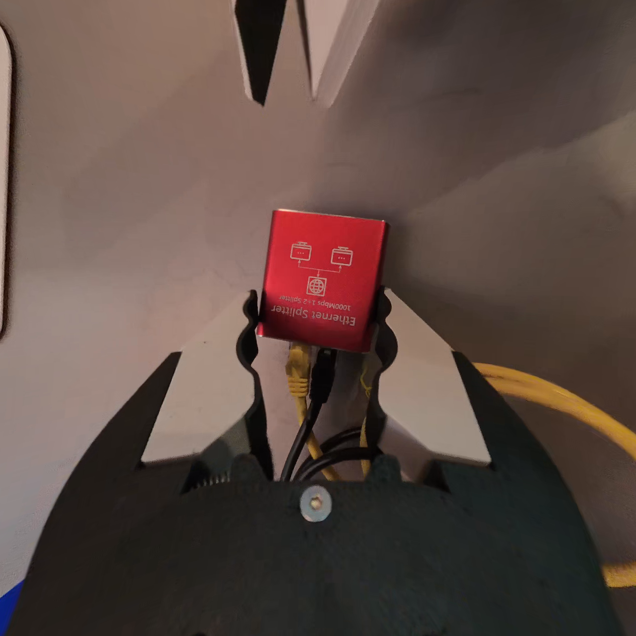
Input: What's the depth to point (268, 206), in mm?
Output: 156 millimeters
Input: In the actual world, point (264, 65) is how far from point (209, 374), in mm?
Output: 107 millimeters
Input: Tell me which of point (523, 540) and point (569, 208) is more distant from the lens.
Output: point (569, 208)
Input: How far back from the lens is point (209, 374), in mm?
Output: 82 millimeters
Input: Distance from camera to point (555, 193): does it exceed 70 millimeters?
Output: yes
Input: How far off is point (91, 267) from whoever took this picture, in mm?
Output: 182 millimeters
